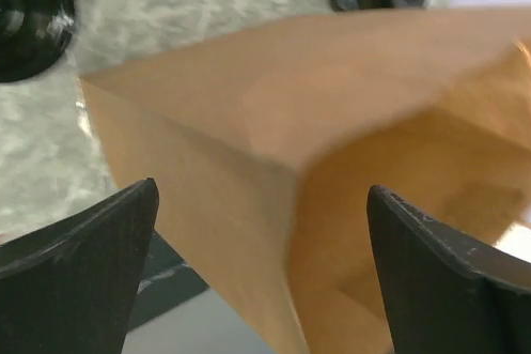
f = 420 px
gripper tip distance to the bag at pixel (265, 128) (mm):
38
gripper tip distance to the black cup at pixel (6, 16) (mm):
289
